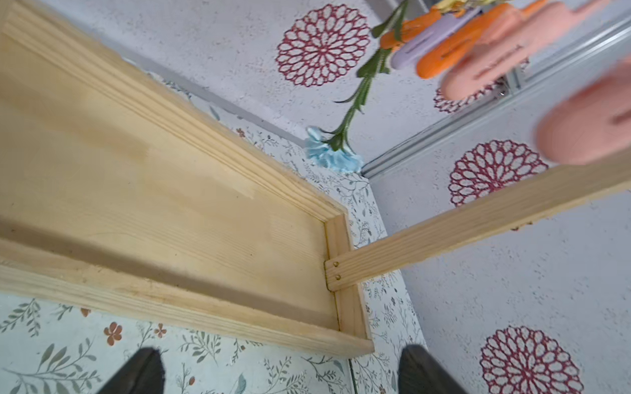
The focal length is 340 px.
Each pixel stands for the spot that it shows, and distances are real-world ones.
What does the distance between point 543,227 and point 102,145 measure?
0.848 metres

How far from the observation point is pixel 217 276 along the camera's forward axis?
15.25 inches

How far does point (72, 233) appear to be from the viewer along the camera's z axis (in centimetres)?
27.8

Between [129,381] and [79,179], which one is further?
[79,179]

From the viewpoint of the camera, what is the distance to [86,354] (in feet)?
0.863

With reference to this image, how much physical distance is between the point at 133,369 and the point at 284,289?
40.0 cm

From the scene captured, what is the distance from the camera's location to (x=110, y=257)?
0.977 feet

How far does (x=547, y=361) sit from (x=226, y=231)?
27.86 inches

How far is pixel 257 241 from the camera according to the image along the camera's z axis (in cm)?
46.5

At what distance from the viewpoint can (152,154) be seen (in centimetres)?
37.7

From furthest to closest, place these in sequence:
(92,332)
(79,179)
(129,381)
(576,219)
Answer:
(576,219) → (79,179) → (92,332) → (129,381)

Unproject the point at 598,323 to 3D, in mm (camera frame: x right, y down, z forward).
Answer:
(534, 222, 702)

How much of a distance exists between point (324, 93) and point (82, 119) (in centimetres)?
44.2

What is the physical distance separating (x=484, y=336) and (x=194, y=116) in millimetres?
767

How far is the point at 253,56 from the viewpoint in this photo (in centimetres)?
53.2

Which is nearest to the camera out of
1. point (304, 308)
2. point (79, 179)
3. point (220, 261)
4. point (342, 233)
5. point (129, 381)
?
point (129, 381)

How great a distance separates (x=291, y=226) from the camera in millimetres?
546

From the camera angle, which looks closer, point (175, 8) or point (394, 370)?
point (175, 8)

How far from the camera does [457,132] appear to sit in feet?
2.901

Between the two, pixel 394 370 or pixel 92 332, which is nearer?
pixel 92 332

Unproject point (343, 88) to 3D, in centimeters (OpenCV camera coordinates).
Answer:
(5.3, -20.7, 67.4)

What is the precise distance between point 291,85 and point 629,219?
2.277 ft

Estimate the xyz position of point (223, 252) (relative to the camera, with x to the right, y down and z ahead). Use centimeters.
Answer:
(-11.5, 6.3, 40.8)
